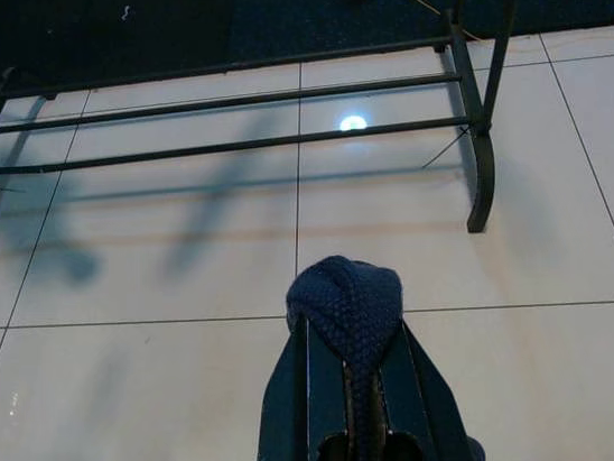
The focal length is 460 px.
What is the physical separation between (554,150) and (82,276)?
968 mm

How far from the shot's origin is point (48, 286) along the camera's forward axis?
89.7cm

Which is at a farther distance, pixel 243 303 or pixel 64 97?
pixel 64 97

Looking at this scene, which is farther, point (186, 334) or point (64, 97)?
point (64, 97)

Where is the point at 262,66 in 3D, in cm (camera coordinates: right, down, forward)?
(-10.0, -37.3, 102.7)

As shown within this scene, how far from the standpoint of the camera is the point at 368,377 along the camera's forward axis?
8.0cm

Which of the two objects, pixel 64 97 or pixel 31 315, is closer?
pixel 31 315

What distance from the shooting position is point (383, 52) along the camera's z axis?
1.01 meters

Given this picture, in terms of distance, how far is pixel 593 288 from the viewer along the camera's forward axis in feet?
2.44

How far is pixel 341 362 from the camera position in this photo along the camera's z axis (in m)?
0.08

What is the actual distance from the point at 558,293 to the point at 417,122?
0.38 metres

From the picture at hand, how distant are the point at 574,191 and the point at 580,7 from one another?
1.720 ft

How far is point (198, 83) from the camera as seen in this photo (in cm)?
113.0

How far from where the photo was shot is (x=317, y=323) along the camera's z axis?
88mm

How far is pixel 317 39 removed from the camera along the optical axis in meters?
1.13

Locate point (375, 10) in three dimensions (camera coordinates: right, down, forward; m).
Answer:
(0.177, -0.562, 1.151)

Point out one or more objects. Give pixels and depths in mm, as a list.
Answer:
- navy garment [347, 306]: 87 mm

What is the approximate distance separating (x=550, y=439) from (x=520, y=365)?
0.353ft
